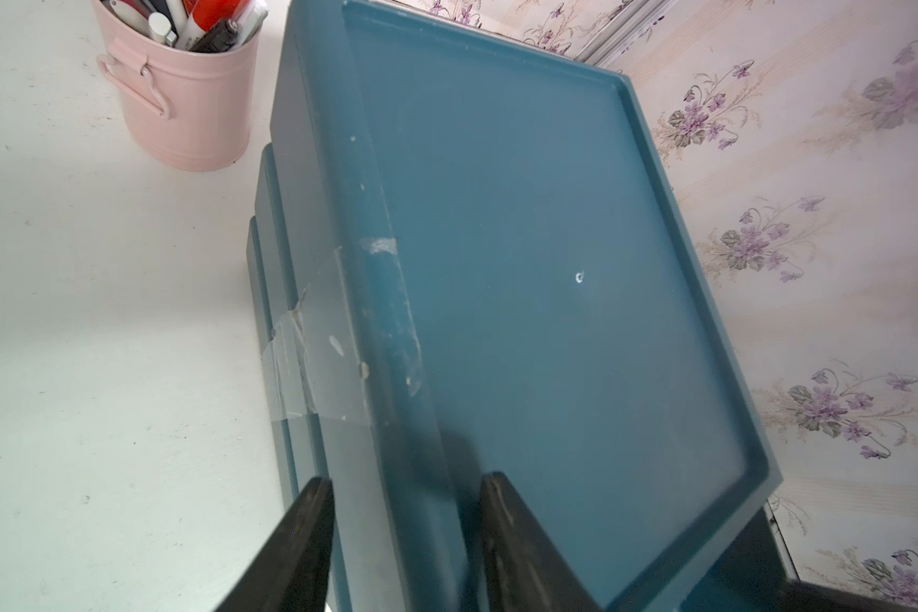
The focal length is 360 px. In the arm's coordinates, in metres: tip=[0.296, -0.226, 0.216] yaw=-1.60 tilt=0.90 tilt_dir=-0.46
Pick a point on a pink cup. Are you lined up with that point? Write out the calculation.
Pink cup: pixel (186, 92)
Going straight down, the gripper lands at: (408, 491)
Error right in the image: about -0.092 m
Error up in the image: about 0.200 m
Image right, in the arm's axes = (cos(yaw), sin(yaw)) = (cos(-1.60), sin(-1.60)) = (-0.029, -1.000)
Image up, in the arm's axes = (-sin(yaw), cos(yaw)) = (1.000, -0.029)
Move = error right * image right + error up * image up = -0.092 * (-0.029, -1.000) + 0.200 * (1.000, -0.029) = (0.203, 0.086) m
Target = tip + move = (0.296, -0.226) + (0.203, 0.086) = (0.499, -0.140) m
Length of the move = sqrt(0.203^2 + 0.086^2) = 0.220 m
Lined up (within 0.02 m)? 0.220 >= 0.02, so no
